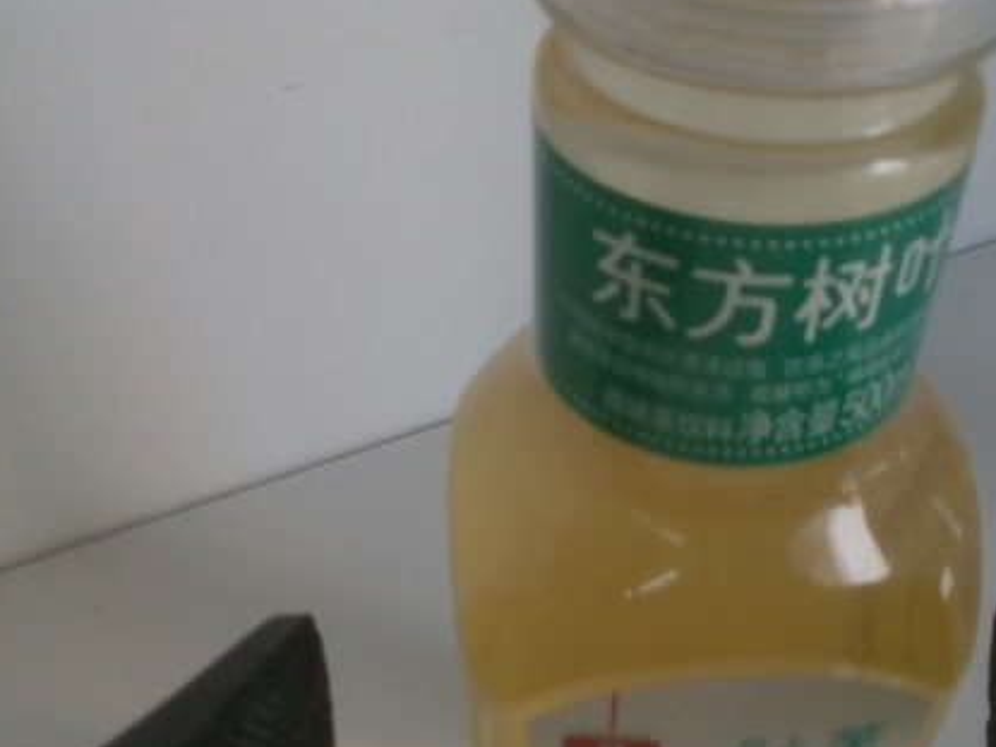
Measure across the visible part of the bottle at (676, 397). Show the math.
True size ≈ 14.7 cm
Edge pixels: (470, 384), (949, 416)
Apparent size = √((949 − 470)² + (416 − 384)²) = 480 px
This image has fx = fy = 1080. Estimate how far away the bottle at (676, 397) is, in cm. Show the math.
Distance = focal length × true size / apparent size = 1080 × 14.7 / 480 = 33.1 cm
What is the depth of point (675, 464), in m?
0.32
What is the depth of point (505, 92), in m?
0.28
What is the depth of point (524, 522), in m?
0.29
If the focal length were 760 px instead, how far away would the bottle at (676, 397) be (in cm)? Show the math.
Distance = focal length × true size / apparent size = 760 × 14.7 / 480 = 23.3 cm
